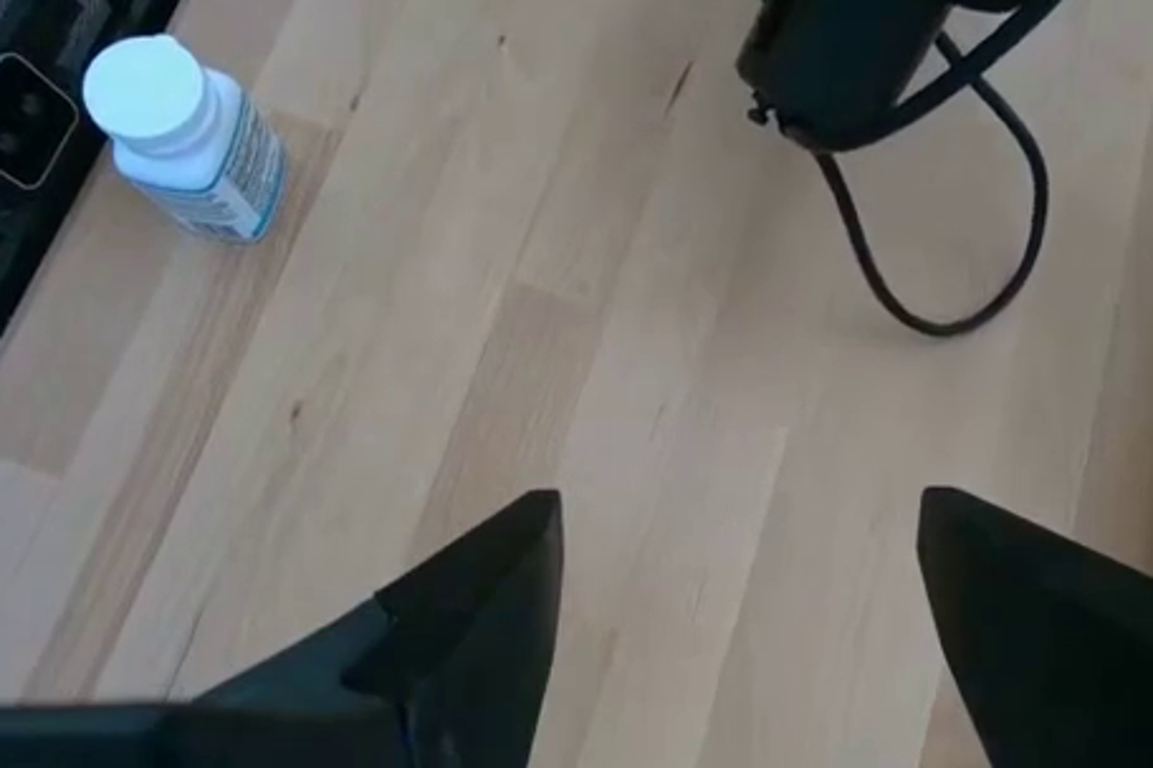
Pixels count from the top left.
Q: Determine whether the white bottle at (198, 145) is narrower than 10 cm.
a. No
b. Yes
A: b.
